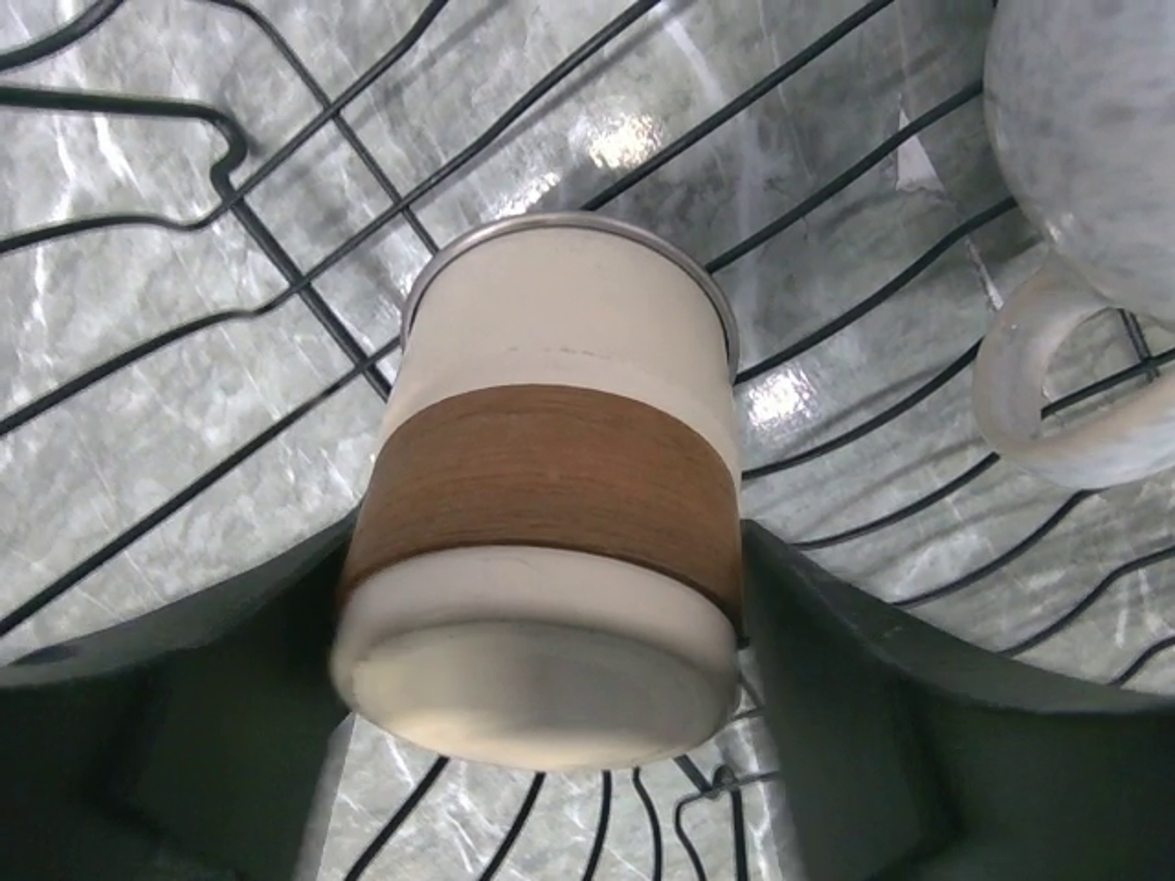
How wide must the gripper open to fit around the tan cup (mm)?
58 mm
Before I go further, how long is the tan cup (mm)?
99 mm
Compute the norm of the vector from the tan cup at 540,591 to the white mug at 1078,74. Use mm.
100 mm
